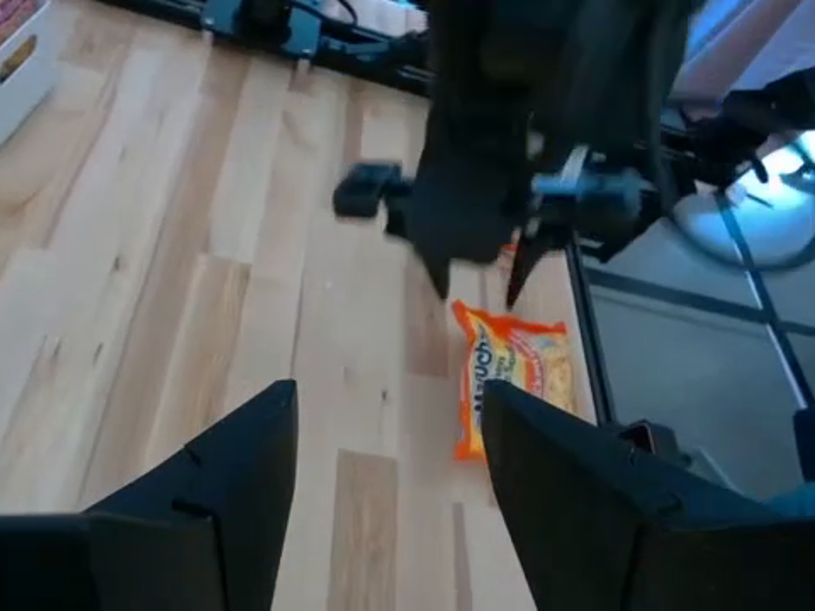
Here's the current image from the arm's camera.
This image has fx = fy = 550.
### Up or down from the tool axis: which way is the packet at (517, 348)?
down

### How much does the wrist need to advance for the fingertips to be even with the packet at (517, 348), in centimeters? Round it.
approximately 31 centimeters

